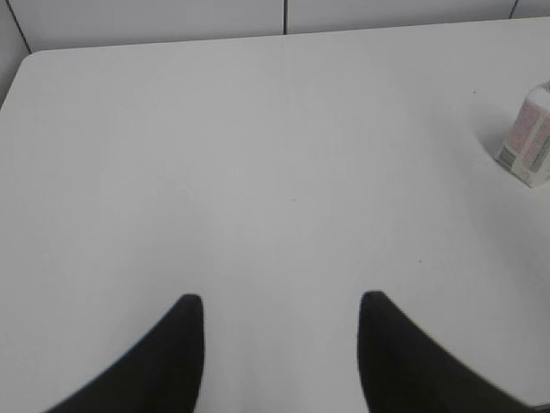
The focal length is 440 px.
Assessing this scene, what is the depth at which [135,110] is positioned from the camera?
446 mm

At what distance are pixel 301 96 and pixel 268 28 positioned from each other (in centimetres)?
14.2

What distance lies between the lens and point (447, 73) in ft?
1.513

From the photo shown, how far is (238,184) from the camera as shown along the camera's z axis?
1.205ft

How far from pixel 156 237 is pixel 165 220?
1.7cm

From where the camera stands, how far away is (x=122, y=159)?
1.299ft

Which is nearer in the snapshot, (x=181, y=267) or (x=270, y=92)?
(x=181, y=267)

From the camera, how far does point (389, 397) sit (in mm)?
95

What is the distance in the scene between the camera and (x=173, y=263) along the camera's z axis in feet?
1.042

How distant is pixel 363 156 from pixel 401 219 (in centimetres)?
7.4

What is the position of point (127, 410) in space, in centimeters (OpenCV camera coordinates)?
(-2.3, 3.2, 7.0)

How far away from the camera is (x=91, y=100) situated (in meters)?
0.462

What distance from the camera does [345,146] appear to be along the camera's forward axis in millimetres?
393

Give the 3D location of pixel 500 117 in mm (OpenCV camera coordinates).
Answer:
(207, -82, 409)

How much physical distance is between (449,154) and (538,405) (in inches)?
8.00

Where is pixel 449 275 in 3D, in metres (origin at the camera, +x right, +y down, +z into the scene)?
(0.117, 0.046, 0.302)

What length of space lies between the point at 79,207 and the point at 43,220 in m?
0.028

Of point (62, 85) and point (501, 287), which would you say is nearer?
point (501, 287)

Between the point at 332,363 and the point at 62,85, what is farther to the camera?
the point at 62,85

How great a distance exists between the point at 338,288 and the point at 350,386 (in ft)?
0.206

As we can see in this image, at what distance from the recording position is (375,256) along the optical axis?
0.314 metres
